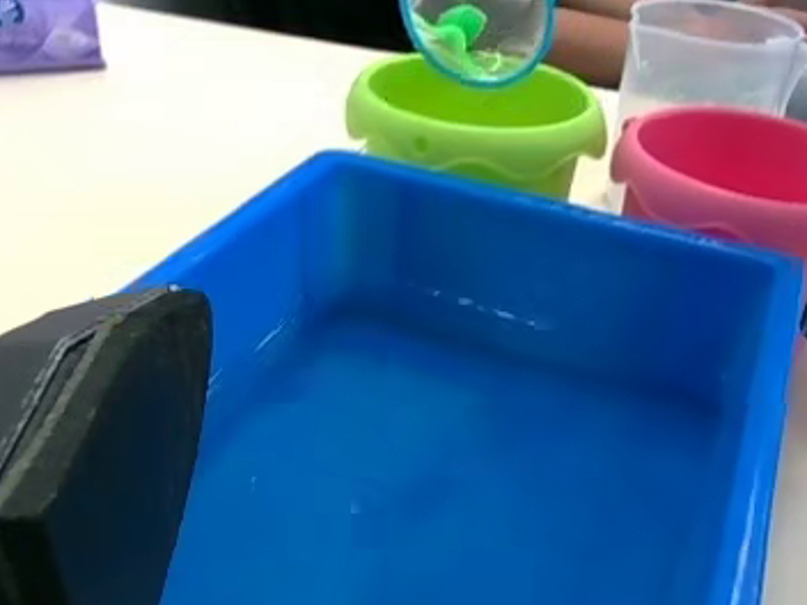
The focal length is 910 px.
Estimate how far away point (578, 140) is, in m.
0.380
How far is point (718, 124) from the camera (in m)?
0.403
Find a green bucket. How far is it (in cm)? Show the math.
Location: (519, 136)
Edge pixels: (353, 84), (605, 146)
Span in pixels = sqrt((605 - 353)**2 + (146 - 84)**2) = 260 px
Actual span ~ 11.0 cm
Depth = focal length * actual span / span in pixels = 910 * 11.0 / 260 = 38.5 cm
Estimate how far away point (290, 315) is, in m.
0.366
